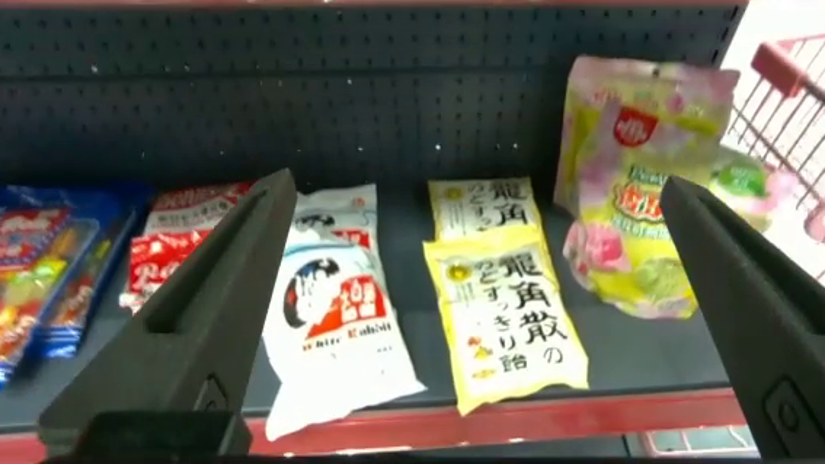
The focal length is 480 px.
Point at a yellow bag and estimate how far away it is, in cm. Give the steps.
Location: (515, 348)
Opposite edges: (444, 329), (562, 303)
Size in pixels = sqrt((562 - 444)^2 + (329 - 303)^2) = 121 px
Actual size: about 11.3 cm
Depth = focal length * actual size / size in pixels = 480 * 11.3 / 121 = 44.8 cm
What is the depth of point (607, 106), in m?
0.426
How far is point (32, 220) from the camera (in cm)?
49.5
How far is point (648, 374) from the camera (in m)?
0.427
